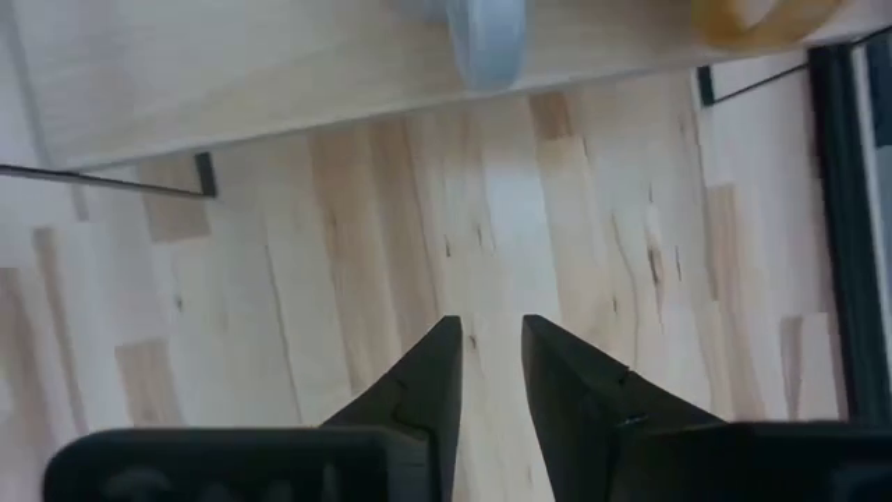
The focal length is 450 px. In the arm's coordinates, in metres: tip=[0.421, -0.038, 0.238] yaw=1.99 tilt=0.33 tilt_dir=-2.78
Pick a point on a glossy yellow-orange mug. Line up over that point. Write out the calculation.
Glossy yellow-orange mug: pixel (719, 32)
Going straight down, the gripper lands at: (453, 266)
Gap right in the picture ≈ 0.100 m
Gap up in the picture ≈ 0.103 m
Picture right, in the arm's axes = (cos(yaw), sin(yaw)) = (cos(1.99), sin(1.99)) = (-0.407, 0.913)
Picture up, in the arm's axes = (-sin(yaw), cos(yaw)) = (-0.913, -0.407)
Move = gap right × picture right + gap up × picture up = 0.100 × (-0.407, 0.913) + 0.103 × (-0.913, -0.407) = (-0.135, 0.049) m
Target = tip + move = (0.421, -0.038) + (-0.135, 0.049) = (0.286, 0.011) m
Distance to move = √((-0.135)² + 0.049²) = 0.144 m
Lined up already (within 0.02 m)? 0.144 ≥ 0.02, so no
